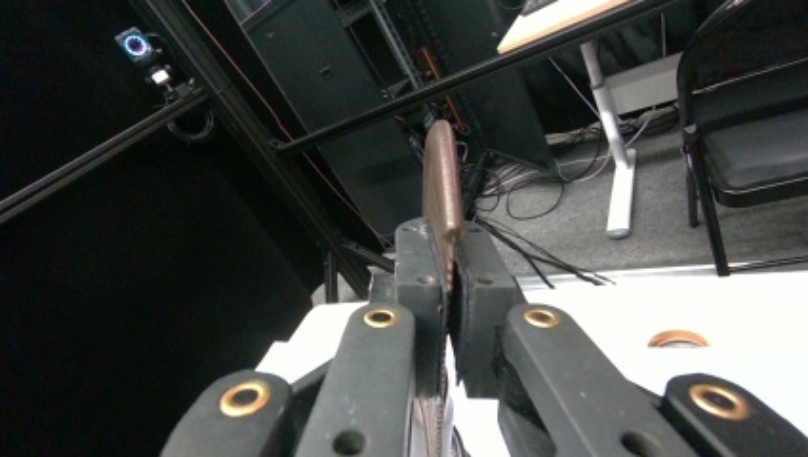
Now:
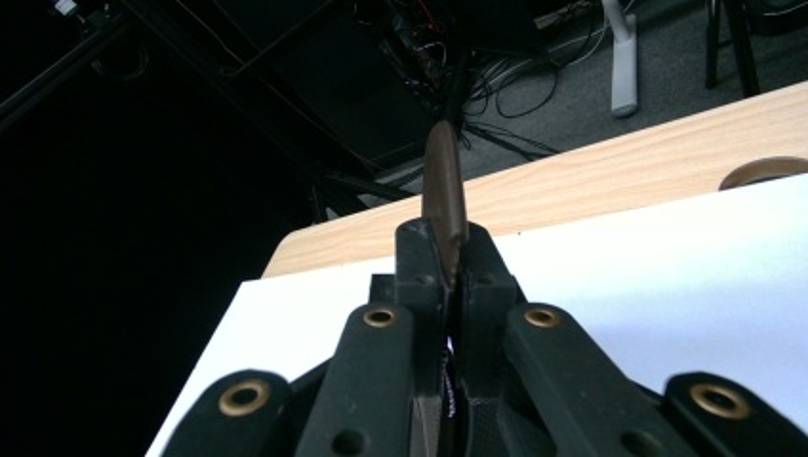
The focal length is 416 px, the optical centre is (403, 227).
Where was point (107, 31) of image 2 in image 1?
[187, 100]
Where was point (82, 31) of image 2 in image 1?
[167, 97]
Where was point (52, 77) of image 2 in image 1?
[135, 132]
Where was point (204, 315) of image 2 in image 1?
[208, 358]
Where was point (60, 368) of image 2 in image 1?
[71, 389]
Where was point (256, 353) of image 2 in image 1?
hidden
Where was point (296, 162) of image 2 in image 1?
[319, 229]
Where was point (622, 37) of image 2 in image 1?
[622, 166]
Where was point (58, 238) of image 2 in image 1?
[101, 268]
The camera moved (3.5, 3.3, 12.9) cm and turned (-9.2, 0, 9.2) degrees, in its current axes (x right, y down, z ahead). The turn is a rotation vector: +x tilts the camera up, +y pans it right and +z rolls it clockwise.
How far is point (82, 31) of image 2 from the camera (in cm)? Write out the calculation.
Same point in image 1: (167, 97)
Lens distortion: small
Without the rotation = (167, 97) rotated by (9.2, 0, -9.2) degrees = (129, 63)
Parallax in x = 129 - 82 = 47 px
Pixels from centre = 129 - 403 = -274 px
Depth = (focal length * move right - pixels from centre * move ahead) / parallax = (416 * 3.5 - (-274) * 12.9) / 47 = (1456 - (-3534.6)) / 47 = 4990.6 / 47 = 106.2 cm
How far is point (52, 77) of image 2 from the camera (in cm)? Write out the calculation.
Same point in image 1: (135, 132)
Lens distortion: small
Without the rotation = (135, 132) rotated by (9.2, 0, -9.2) degrees = (106, 106)
Parallax in x = 106 - 52 = 54 px
Pixels from centre = 106 - 403 = -297 px
Depth = (focal length * move right - pixels from centre * move ahead) / parallax = (416 * 3.5 - (-297) * 12.9) / 54 = (1456 - (-3831.3)) / 54 = 5287.3 / 54 = 97.9 cm
